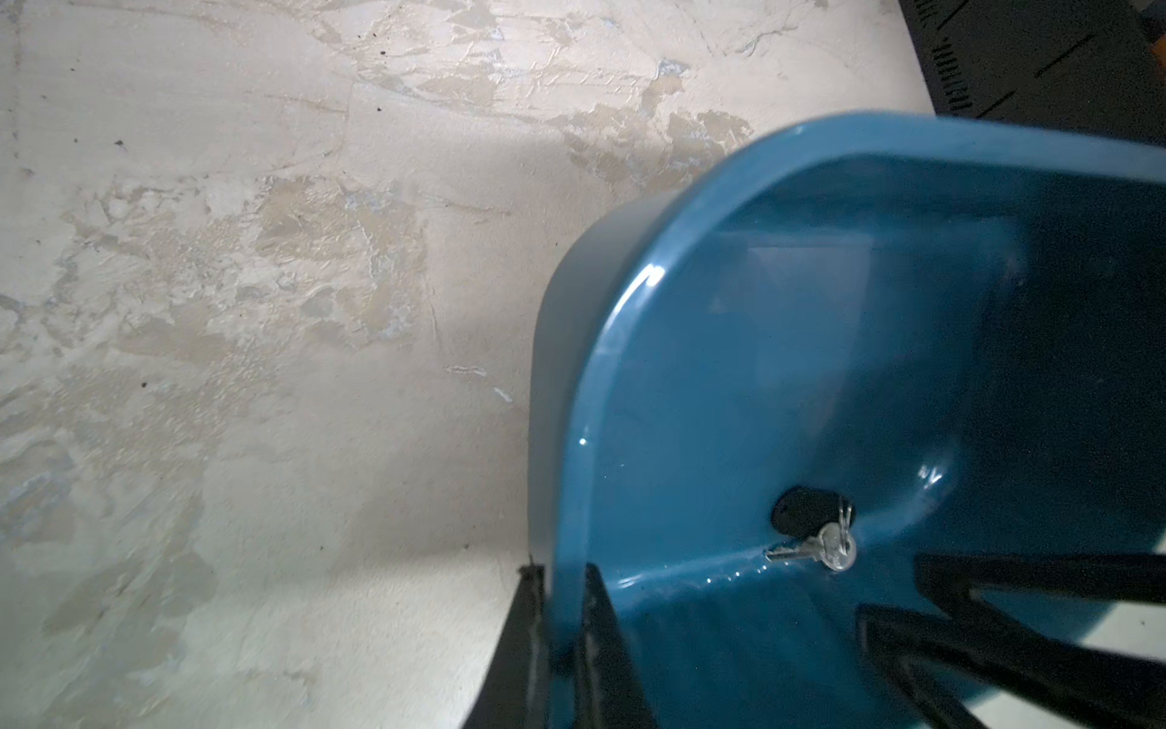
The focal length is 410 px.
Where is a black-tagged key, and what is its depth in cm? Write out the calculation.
Pixel: (803, 512)
Edges: (771, 523), (845, 497)
Size in the image = sqrt((845 - 771)^2 + (523 - 497)^2) = 78 px
Physical size: about 3.6 cm
Depth = focal length * physical size / size in the image = 410 * 3.6 / 78 = 18.9 cm
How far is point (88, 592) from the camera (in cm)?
13.6
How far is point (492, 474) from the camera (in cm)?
17.1
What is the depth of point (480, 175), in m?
0.209
